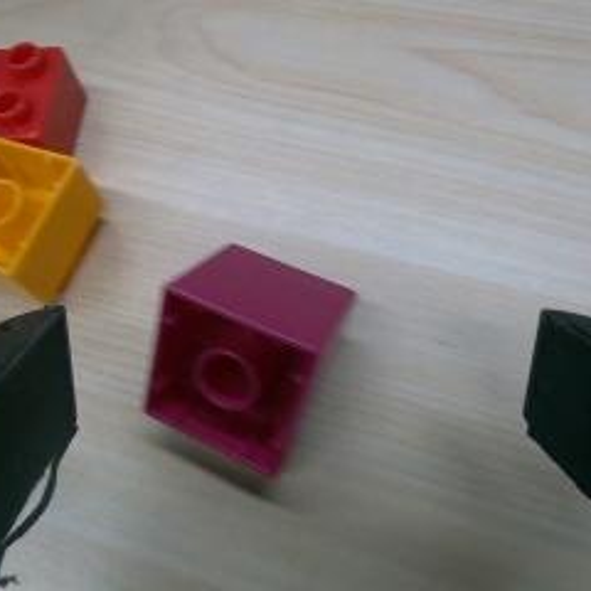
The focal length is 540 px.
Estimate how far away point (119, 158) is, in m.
0.15
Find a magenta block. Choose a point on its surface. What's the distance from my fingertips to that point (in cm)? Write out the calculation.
Where the fingertips would meet: at (292, 326), depth ≈ 11.2 cm
Magenta block: at (252, 313), depth ≈ 10.2 cm
Forward = object depth - fingertip depth = 10.2 - 11.2 = -1.0 cm
Right of the fingertips ≈ -0.8 cm
Down from the fingertips ≈ -0.3 cm
Straight-line distance = √(forward² + right² + down²) = √((-1.0)² + (-0.8)² + (-0.3)²) = 1.3 cm
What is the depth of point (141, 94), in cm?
16.2
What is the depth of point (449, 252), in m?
0.13
